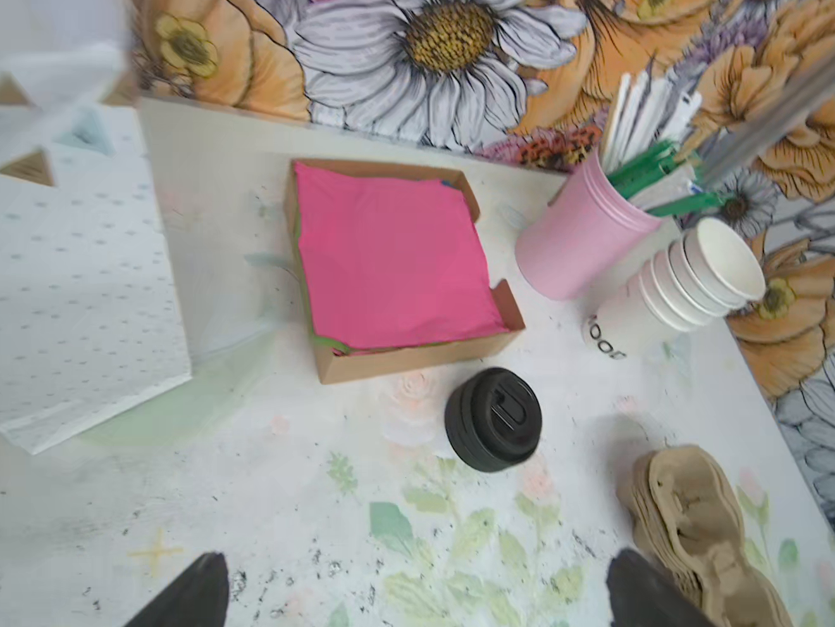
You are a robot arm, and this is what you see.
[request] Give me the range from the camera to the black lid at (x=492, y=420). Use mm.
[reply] Approximately 387 mm
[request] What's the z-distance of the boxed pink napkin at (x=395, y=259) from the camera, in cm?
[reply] Approximately 43.5 cm
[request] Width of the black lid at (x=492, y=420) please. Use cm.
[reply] Approximately 9.6 cm
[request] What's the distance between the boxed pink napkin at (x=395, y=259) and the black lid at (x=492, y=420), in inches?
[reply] Approximately 7.0 in
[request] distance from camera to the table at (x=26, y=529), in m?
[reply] Approximately 0.276 m
